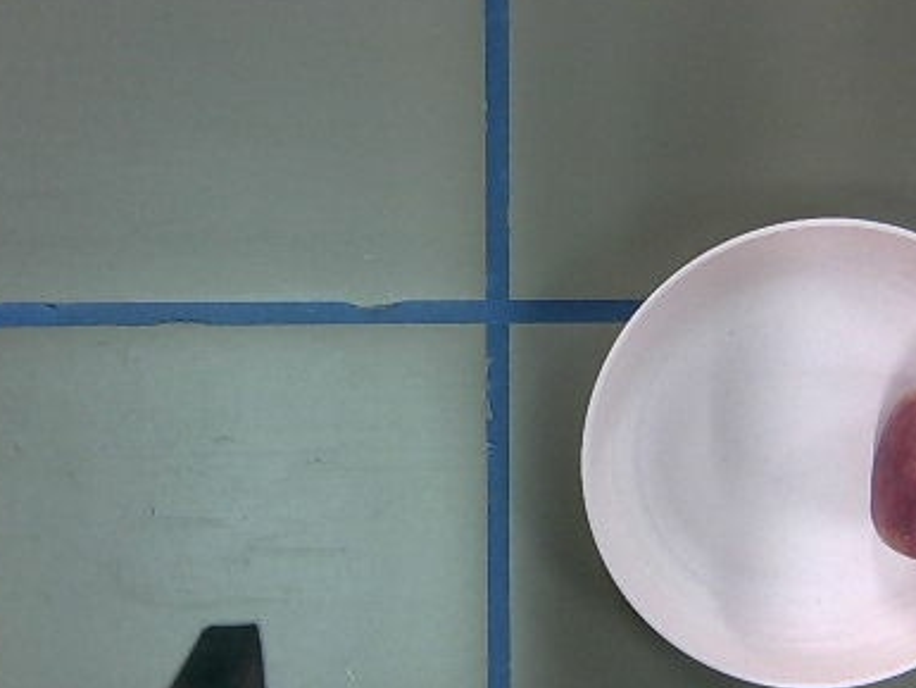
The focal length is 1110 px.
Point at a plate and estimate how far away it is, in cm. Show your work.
Position in the image: (748, 386)
Endpoints: (754, 682), (872, 223)
Apparent size = √((872 - 754)² + (682 - 223)²) = 474 px
True size ≈ 19.5 cm
Distance = focal length × true size / apparent size = 1110 × 19.5 / 474 = 45.7 cm
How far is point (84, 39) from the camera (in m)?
0.450
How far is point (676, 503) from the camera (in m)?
0.476
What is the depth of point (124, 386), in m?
0.472
